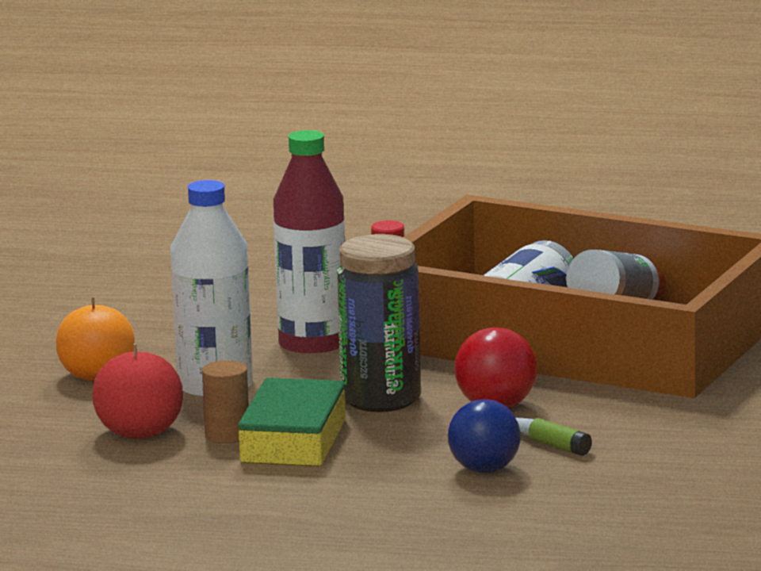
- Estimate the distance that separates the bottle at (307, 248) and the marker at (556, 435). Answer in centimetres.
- 31 centimetres
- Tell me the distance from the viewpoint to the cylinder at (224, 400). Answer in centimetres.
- 280 centimetres
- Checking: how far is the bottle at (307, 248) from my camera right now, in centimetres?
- 297 centimetres
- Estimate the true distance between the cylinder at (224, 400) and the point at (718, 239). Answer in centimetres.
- 49 centimetres
